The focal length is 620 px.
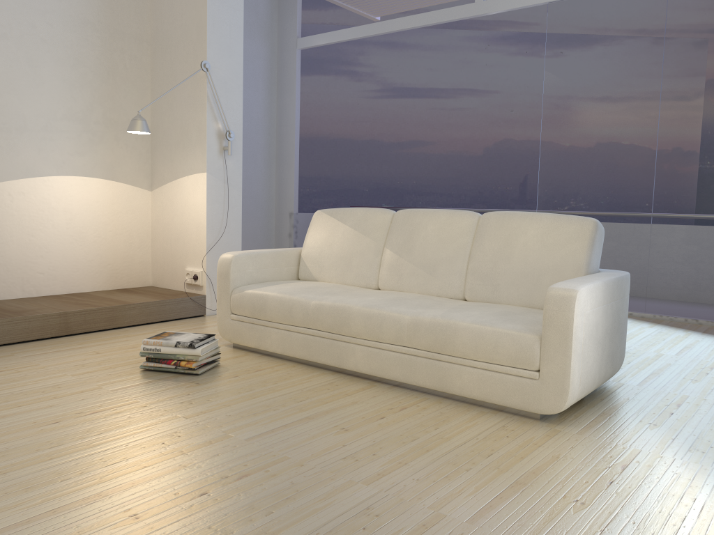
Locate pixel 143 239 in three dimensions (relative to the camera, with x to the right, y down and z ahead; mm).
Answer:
(-1743, -225, 5043)

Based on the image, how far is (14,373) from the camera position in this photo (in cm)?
304

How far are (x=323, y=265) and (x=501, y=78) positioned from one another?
8.19 meters

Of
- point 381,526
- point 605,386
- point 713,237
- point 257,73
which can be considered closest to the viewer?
point 381,526

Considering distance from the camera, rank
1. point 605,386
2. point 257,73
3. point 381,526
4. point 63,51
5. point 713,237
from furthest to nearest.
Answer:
1. point 257,73
2. point 713,237
3. point 63,51
4. point 605,386
5. point 381,526

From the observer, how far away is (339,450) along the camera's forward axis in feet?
7.14

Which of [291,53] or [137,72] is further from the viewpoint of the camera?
[291,53]

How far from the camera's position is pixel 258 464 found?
2042 mm

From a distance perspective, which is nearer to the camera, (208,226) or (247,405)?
(247,405)

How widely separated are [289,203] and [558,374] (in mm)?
5593

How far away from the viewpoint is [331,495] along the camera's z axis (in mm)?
1834

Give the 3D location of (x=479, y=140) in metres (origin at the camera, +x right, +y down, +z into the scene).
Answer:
(2.17, -2.26, 10.98)

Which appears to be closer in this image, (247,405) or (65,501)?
(65,501)

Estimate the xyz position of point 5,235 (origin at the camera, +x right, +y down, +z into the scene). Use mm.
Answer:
(-2393, -216, 4206)

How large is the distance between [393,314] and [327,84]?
8588 mm

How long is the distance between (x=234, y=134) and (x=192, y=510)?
3.47 metres

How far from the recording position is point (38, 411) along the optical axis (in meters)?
2.50

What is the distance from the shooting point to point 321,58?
35.3ft

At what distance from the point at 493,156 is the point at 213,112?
733 cm

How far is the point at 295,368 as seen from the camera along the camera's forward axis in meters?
3.27

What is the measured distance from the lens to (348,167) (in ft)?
35.9

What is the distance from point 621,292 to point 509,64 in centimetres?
889

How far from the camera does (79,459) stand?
204 cm
